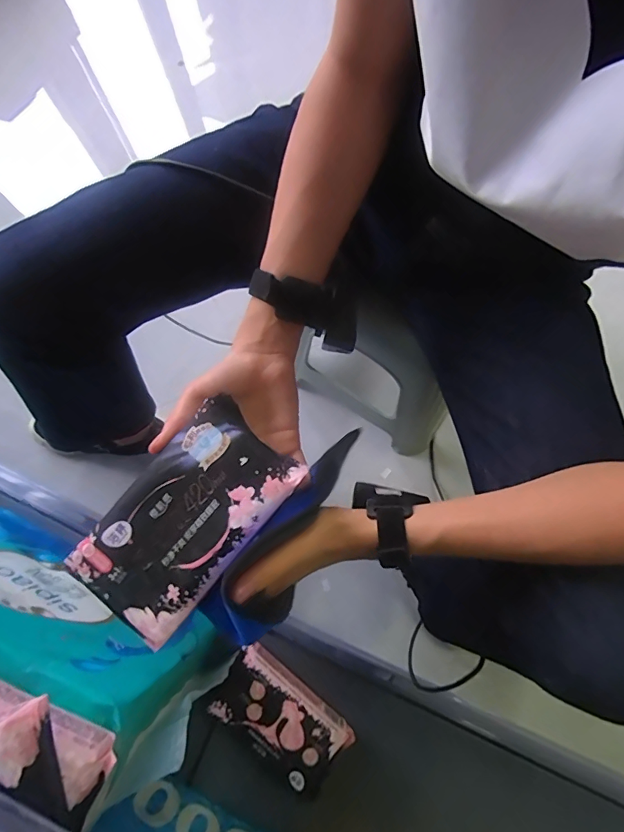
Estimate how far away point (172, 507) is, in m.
0.311
